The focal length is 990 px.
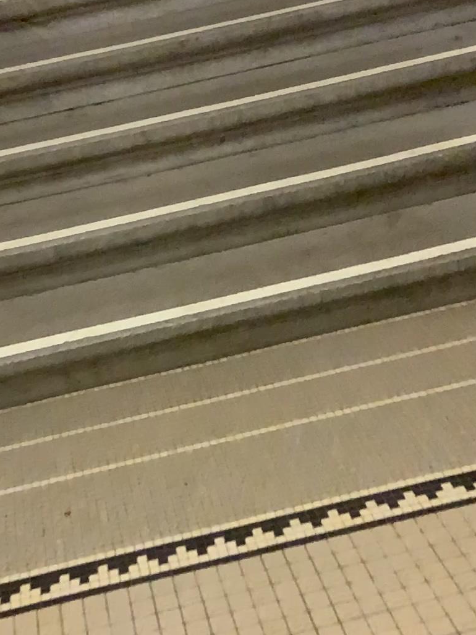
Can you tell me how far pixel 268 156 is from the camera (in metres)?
2.94

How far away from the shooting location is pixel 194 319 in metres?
2.55

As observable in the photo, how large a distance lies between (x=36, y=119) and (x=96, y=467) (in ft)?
4.30

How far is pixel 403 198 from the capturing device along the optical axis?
2.86 metres

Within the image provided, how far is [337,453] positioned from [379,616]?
502 millimetres

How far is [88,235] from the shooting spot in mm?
2761

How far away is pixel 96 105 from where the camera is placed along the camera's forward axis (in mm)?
3108

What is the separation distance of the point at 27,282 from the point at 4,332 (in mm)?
213

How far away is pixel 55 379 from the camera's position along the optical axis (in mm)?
2586

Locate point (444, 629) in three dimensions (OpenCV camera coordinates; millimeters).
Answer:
(351, 530, 1669)

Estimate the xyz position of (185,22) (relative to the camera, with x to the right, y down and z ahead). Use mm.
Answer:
(-177, -972, 3313)

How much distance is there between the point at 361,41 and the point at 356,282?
101cm

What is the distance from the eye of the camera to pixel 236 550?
6.29 feet

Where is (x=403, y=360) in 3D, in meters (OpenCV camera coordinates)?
(0.41, 0.11, 2.48)

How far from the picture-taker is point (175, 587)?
6.05ft

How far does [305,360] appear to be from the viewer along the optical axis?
253 cm
